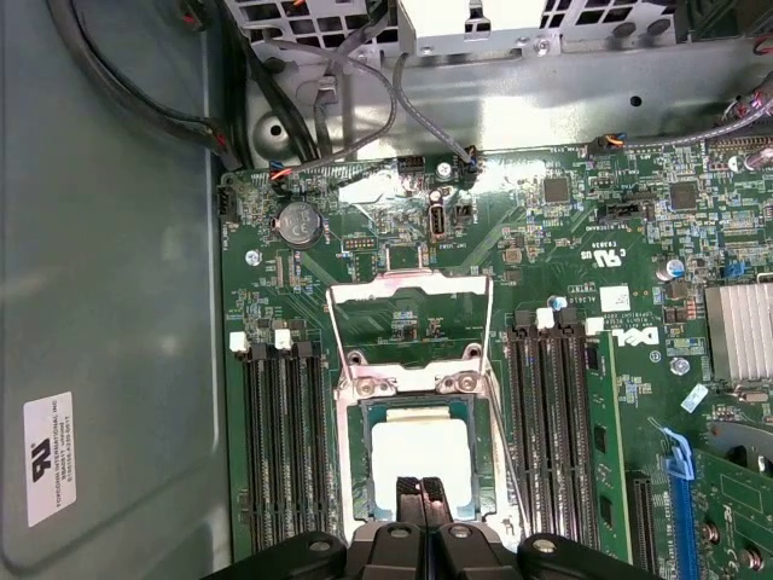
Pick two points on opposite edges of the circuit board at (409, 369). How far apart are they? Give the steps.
Real span ≈ 22.4 cm
Edges: (226, 376), (710, 358)
Span in pixels = √((710 − 226)² + (376 − 358)²) = 484 px
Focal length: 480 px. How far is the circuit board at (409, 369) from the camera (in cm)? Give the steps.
Depth = focal length × real span / span in pixels = 480 × 22.4 / 484 = 22.2 cm
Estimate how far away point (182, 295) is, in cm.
19.9
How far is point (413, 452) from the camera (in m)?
0.212
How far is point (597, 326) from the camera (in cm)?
20.1
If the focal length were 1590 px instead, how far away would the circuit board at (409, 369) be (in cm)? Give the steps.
Depth = focal length × real span / span in pixels = 1590 × 22.4 / 484 = 73.6 cm
